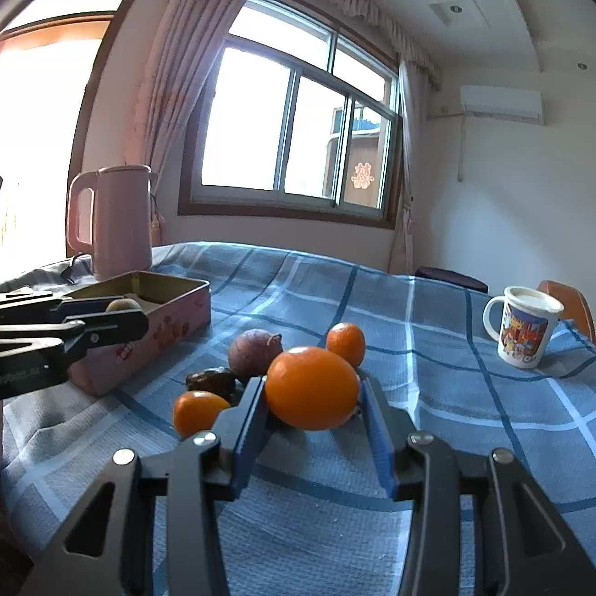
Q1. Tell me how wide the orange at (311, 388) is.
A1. I'd estimate 0.037 metres.

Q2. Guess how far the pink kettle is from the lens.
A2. About 0.440 metres from the camera.

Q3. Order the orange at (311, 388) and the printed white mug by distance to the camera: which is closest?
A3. Going with the orange.

